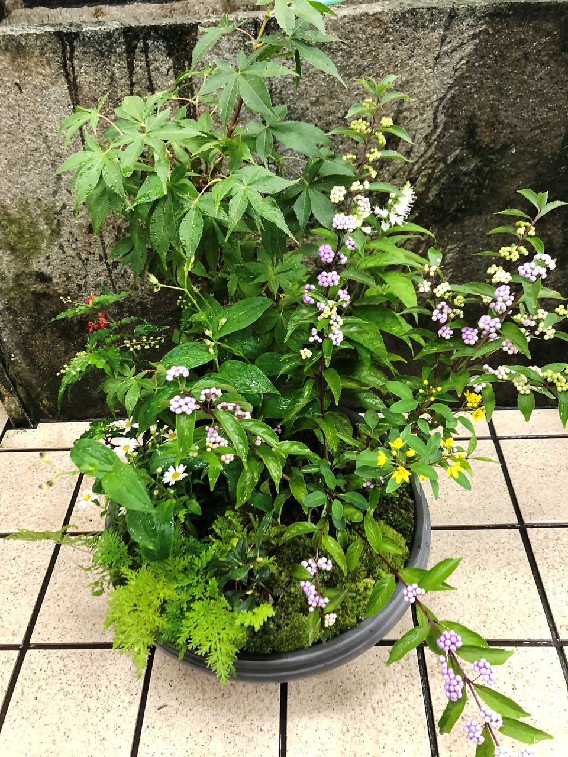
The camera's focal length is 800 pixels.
the dark gray planter at (342, 642) observed depth = 0.52 meters
lens-to-beige floor tile at (489, 585) distance = 0.63 meters
point (55, 212) distance from viewpoint = 0.63 meters
point (64, 507) compared to point (407, 501), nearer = Point (407, 501)
point (523, 578) camera distance = 0.63 meters
distance between the beige floor tile at (489, 585) and the dark gray planter at (342, 642) = 0.17 meters
